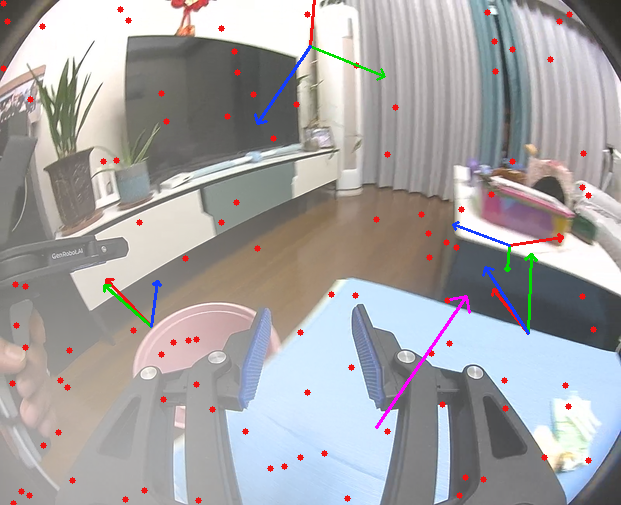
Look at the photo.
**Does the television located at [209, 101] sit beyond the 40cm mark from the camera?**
yes

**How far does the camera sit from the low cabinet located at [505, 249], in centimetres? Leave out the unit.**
31.1

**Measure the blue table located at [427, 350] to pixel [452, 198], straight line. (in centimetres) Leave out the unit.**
203.7

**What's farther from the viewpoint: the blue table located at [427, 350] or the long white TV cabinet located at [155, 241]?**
long white TV cabinet

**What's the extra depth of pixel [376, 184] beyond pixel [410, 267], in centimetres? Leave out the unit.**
124.2

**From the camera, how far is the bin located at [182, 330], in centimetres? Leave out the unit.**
39.8

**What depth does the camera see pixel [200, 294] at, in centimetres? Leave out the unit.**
87.4

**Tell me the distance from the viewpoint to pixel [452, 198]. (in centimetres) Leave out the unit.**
184.7

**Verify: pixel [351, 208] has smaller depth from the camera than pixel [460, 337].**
no

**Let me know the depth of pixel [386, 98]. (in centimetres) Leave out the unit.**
175.1

